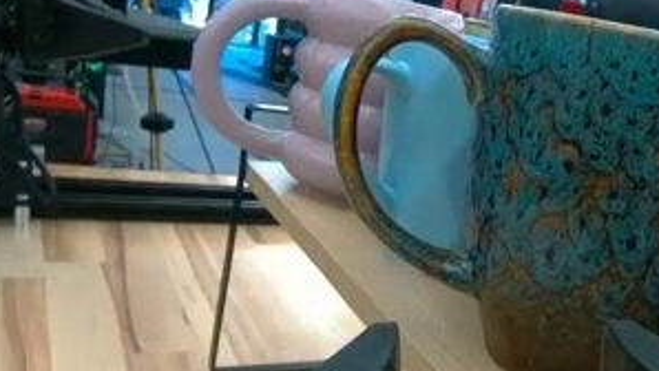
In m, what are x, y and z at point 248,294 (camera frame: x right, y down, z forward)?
(-0.064, 0.092, 0.611)

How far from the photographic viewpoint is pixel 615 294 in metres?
0.20

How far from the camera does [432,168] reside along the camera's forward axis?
0.29m

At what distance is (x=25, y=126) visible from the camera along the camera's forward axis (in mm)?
749

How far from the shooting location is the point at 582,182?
19.3 centimetres

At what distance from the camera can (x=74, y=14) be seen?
544 mm

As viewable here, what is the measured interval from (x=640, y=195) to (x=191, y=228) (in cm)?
60.2

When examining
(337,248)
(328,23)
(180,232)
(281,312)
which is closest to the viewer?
(337,248)

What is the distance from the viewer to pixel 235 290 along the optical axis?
0.61 m

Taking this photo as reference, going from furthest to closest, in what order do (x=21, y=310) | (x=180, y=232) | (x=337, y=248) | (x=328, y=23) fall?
(x=180, y=232) > (x=21, y=310) > (x=328, y=23) > (x=337, y=248)

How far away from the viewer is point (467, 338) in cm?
24.9

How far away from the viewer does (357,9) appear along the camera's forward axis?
0.36 m

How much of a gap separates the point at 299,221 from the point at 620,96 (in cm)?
19.4

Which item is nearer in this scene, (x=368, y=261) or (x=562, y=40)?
(x=562, y=40)

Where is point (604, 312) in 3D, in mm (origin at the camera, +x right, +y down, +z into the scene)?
(80, 37, 199)

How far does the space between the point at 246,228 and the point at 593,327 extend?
589 mm

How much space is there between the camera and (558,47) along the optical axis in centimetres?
19.2

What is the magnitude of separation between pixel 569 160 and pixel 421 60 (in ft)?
0.34

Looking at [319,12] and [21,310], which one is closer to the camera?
[319,12]

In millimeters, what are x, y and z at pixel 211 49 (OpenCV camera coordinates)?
(-57, -67, 375)

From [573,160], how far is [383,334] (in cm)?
11.4

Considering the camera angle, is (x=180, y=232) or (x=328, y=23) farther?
(x=180, y=232)

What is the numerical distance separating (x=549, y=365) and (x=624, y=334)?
127 mm
